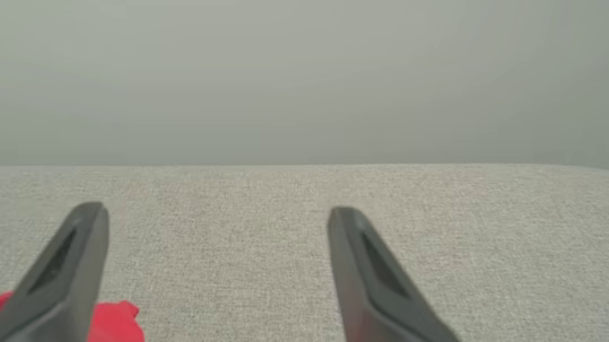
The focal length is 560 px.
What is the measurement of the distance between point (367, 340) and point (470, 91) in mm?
597

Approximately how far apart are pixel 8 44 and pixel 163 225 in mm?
396

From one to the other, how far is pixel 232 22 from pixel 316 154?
0.639ft

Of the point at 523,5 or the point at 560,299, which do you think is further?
the point at 523,5

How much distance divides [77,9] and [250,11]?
0.652 ft

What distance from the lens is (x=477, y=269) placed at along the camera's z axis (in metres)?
0.369

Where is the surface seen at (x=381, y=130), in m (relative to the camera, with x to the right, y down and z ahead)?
(0.087, -0.048, 0.678)

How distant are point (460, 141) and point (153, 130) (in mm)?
368

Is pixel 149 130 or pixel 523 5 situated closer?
pixel 523 5

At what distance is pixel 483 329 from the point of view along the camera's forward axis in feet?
1.069

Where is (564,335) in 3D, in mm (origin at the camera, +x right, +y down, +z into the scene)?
(138, 90, 329)

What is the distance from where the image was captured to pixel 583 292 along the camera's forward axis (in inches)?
14.14

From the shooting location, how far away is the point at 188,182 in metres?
0.451

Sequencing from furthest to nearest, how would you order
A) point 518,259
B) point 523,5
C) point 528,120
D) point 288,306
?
point 528,120, point 523,5, point 518,259, point 288,306

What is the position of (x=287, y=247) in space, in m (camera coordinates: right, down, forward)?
(-0.012, 0.051, 0.373)

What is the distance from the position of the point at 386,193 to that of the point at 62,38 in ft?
1.389

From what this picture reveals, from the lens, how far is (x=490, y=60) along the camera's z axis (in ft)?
2.063

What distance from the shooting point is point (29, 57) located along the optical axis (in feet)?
2.065

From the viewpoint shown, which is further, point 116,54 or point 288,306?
point 116,54

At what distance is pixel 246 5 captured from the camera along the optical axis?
0.595 m

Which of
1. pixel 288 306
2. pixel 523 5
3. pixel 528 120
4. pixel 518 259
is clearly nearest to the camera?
pixel 288 306

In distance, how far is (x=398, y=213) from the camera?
16.54 inches

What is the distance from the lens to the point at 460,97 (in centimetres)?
65.4
